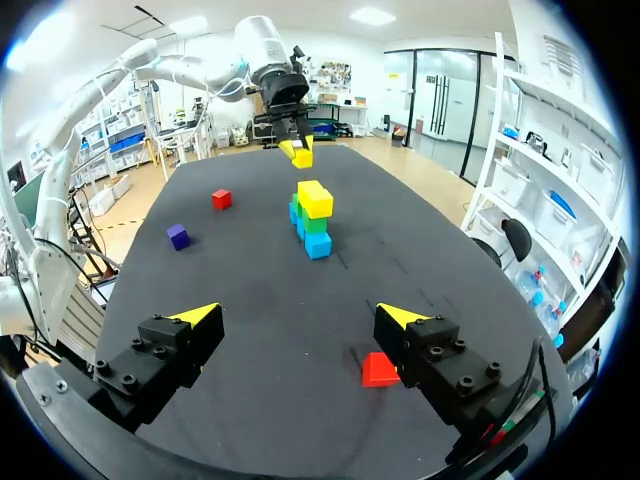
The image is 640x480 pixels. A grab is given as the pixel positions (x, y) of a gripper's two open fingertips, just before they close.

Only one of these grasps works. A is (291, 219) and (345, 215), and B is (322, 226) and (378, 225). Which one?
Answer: A

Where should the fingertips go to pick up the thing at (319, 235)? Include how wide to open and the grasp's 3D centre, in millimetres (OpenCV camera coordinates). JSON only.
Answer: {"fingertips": [[289, 217], [337, 205]], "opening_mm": 79, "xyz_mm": [11, -33, 303]}

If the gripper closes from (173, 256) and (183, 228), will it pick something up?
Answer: Yes

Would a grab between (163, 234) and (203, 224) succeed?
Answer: No

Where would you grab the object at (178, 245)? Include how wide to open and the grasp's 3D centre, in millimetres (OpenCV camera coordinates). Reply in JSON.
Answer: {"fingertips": [[160, 245], [201, 236]], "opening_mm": 85, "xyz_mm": [-221, 13, 322]}

